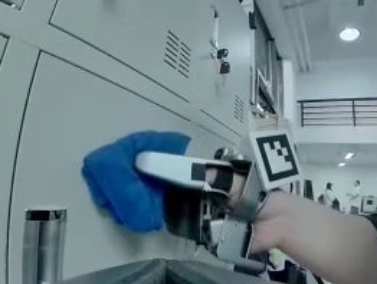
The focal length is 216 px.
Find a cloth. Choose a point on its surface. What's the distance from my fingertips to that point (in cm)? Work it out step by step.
Where the fingertips would meet: at (178, 256), depth ≈ 11.0 cm
Cloth: at (127, 180), depth ≈ 21.7 cm
Forward = object depth - fingertip depth = 21.7 - 11.0 = 10.7 cm
Right of the fingertips ≈ -4.5 cm
Down from the fingertips ≈ -2.9 cm
Distance = √(forward² + right² + down²) = √(10.7² + (-4.5)² + (-2.9)²) = 12.0 cm
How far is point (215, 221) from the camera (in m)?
0.228
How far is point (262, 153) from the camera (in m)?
0.224
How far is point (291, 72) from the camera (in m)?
4.514
